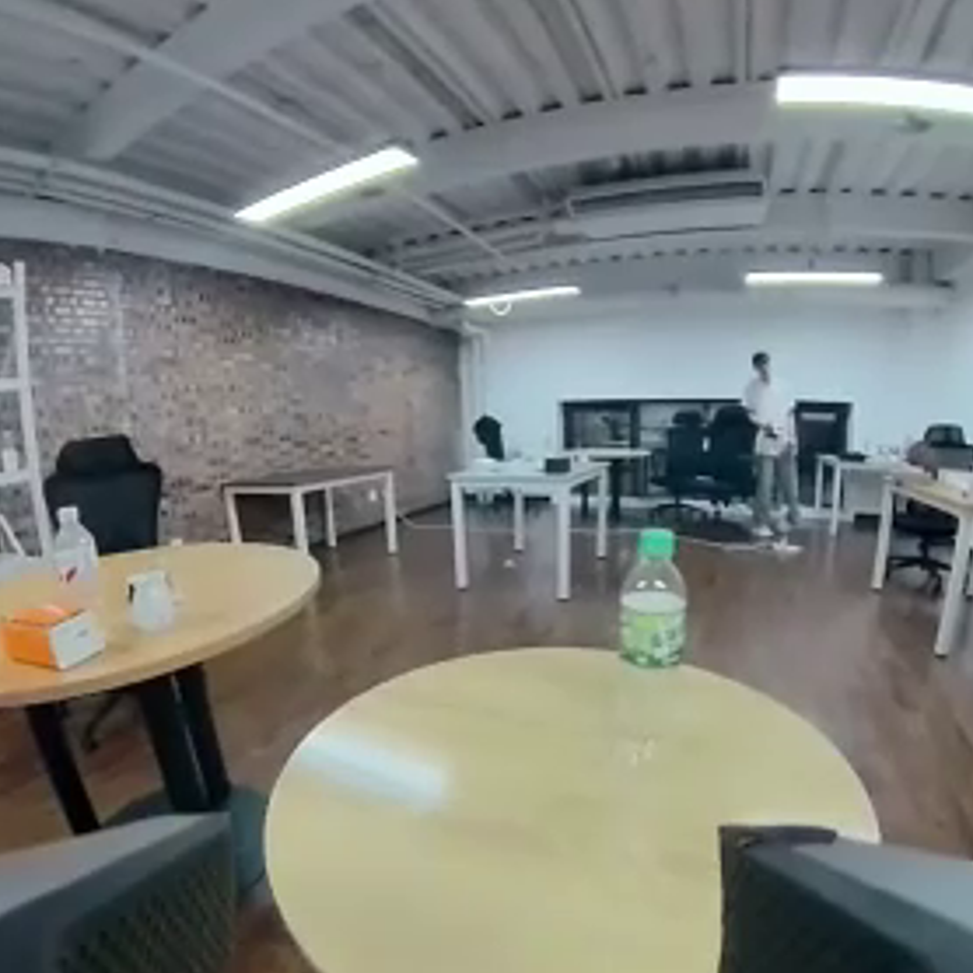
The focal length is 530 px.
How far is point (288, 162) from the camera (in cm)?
298.4
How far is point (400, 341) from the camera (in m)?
5.694
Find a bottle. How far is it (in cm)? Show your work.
Location: (652, 596)
Opposite edges: (654, 530), (654, 666)
Apparent span = 666 - 530 = 136 px
Actual span: about 12.5 cm
Depth = focal length * actual span / apparent span = 530 * 12.5 / 136 = 48.7 cm
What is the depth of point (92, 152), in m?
2.001
